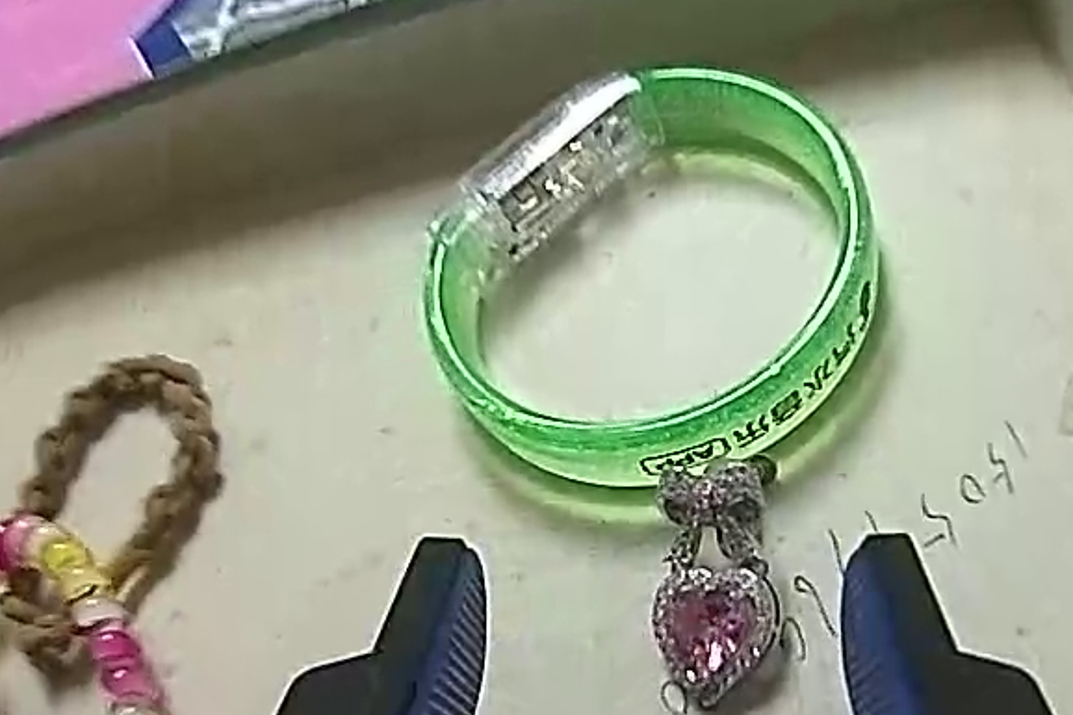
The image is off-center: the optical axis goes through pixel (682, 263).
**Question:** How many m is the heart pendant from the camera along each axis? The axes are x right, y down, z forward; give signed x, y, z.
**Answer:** [0.010, 0.046, 0.149]

